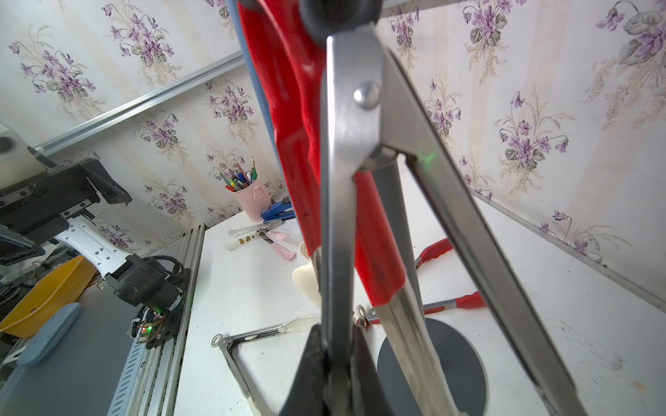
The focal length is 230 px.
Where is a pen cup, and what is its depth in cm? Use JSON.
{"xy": [253, 198], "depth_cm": 69.6}
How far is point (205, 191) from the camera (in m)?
0.81
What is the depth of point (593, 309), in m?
0.32
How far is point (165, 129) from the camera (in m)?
0.69
